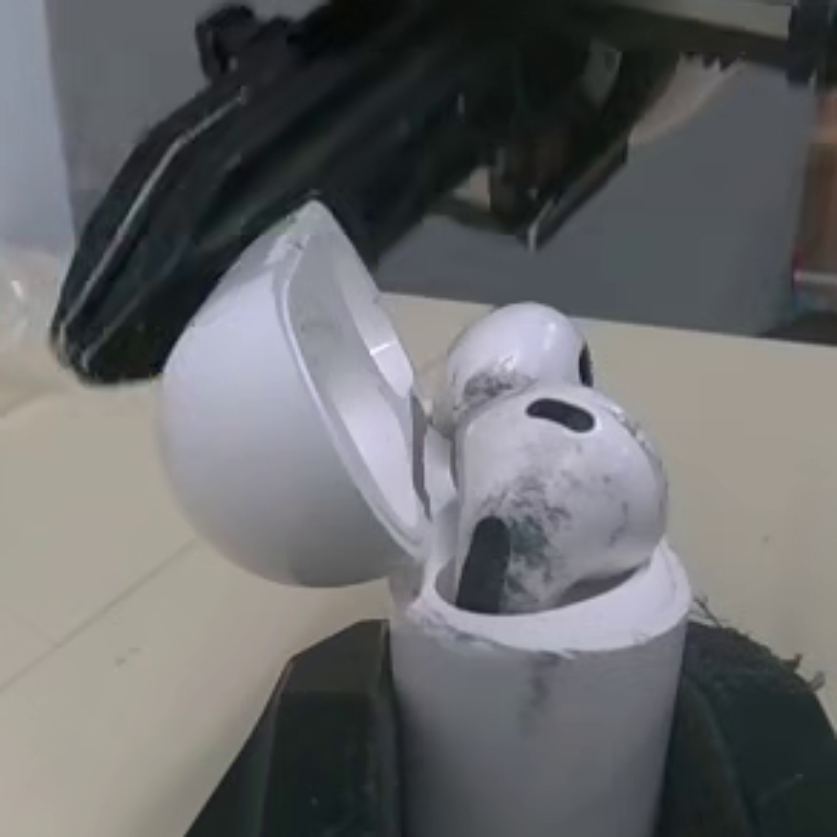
Poking the lid so it drifts toward the earbud at (560, 482): right or left side, as the camera sees it?
A. left B. right
=> A. left
Spin the picture half a turn in its own plane. Which side of the earbud at (560, 482) is the lid on then, left or right?
A. right B. left
=> A. right
